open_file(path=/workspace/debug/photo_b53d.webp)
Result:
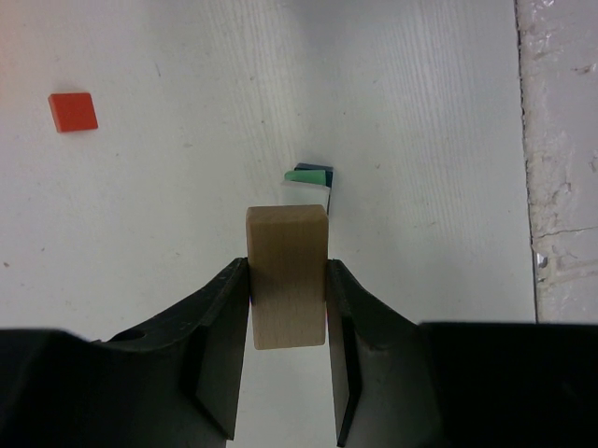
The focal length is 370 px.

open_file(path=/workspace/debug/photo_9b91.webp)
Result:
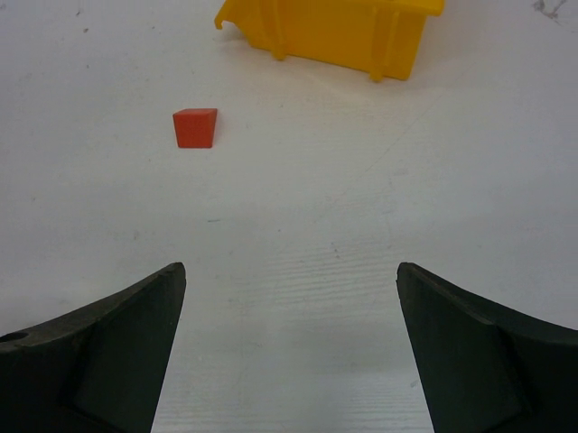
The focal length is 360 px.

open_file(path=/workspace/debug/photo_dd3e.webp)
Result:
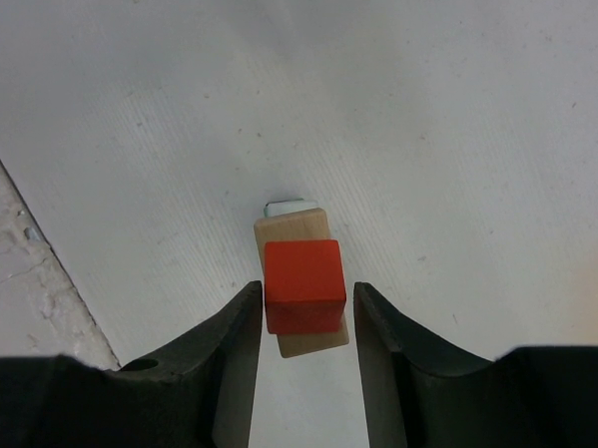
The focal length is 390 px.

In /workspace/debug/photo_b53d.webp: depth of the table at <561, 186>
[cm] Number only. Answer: 29.1
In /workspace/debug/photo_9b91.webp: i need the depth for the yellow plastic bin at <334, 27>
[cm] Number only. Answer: 27.2
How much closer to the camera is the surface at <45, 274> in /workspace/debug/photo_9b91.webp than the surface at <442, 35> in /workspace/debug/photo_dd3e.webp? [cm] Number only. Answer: 4.6
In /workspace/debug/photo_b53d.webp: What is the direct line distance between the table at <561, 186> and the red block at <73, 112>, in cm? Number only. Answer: 40.6
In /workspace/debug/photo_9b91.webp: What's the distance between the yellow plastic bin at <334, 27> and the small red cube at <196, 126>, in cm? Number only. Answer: 13.4
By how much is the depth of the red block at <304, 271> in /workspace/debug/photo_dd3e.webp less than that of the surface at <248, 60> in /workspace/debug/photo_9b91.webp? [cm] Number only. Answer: 18.3
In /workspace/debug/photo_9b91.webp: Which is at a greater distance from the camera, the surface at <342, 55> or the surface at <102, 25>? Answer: surface at <102, 25>
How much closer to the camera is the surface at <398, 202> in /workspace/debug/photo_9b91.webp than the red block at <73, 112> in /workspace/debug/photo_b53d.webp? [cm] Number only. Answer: 4.0
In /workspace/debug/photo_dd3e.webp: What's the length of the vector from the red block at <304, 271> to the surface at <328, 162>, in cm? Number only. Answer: 19.9
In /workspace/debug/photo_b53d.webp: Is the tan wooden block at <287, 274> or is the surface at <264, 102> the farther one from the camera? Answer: surface at <264, 102>
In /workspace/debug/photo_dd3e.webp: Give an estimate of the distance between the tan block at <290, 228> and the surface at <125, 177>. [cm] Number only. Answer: 21.3
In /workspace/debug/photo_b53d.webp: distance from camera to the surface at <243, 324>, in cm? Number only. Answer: 12.8
